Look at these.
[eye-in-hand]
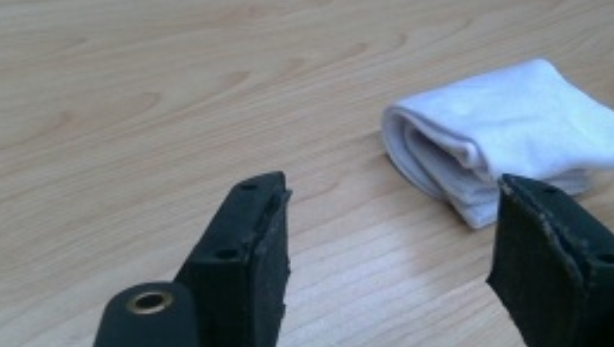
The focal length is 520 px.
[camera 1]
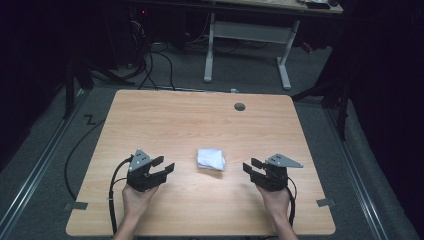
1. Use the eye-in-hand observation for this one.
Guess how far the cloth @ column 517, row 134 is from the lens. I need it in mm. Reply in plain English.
The depth is 206mm.
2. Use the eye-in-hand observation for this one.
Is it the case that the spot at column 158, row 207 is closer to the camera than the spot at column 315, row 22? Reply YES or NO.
YES
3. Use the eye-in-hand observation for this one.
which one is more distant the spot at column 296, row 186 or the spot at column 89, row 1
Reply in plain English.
It would be the spot at column 89, row 1.
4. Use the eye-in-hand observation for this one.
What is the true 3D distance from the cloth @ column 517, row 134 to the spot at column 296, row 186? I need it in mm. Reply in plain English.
Around 98mm.
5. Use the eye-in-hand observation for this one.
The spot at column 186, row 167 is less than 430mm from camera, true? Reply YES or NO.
YES
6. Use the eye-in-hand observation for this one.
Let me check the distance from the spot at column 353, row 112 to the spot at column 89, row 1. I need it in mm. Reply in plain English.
Approximately 180mm.
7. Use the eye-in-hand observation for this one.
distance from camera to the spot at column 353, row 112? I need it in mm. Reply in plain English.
Approximately 279mm.
